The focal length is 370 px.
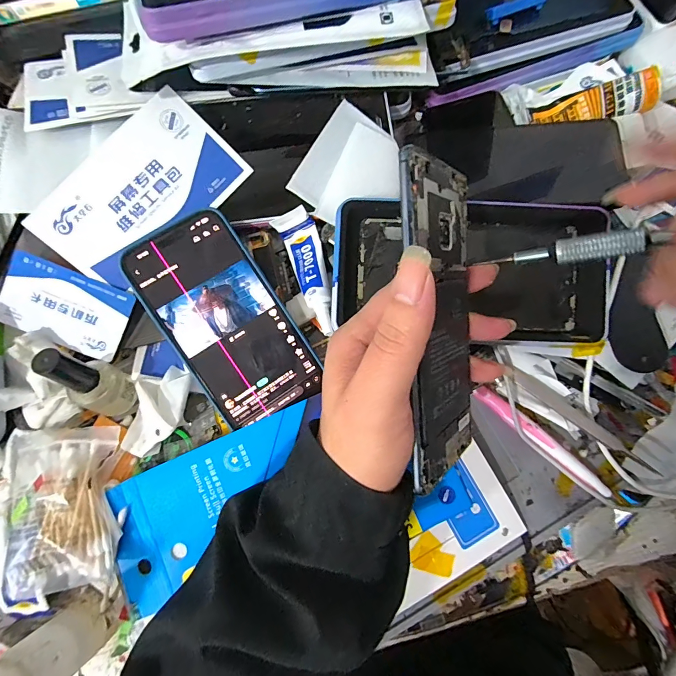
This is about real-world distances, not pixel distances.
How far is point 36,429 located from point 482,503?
319 mm

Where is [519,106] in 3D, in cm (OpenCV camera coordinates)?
(15.5, -19.8, 31.4)

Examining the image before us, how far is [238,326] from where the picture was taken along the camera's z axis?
266 mm

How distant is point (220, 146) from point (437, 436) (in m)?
0.25

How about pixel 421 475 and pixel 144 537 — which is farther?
pixel 144 537

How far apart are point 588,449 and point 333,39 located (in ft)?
1.10

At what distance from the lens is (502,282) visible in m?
0.26

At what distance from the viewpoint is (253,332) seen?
268 mm

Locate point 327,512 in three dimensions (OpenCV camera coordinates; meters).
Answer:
(-0.005, 0.078, 0.164)

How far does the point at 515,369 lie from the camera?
282 millimetres

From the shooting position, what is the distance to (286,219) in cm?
28.2

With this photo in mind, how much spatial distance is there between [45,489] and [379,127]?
1.112 feet

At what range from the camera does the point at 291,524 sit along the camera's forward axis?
16.8cm

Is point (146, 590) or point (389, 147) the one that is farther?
point (389, 147)

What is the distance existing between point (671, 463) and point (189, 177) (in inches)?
16.32

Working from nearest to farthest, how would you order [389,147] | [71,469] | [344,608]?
[344,608] < [71,469] < [389,147]

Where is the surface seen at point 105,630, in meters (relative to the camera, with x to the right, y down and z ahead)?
(-0.156, 0.197, 0.247)

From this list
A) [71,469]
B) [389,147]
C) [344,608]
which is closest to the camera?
[344,608]

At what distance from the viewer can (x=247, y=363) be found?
266 millimetres

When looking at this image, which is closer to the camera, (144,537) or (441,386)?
(441,386)

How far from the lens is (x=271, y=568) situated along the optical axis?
16.5 centimetres

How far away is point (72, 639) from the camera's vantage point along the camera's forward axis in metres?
0.22

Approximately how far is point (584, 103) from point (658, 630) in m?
0.83
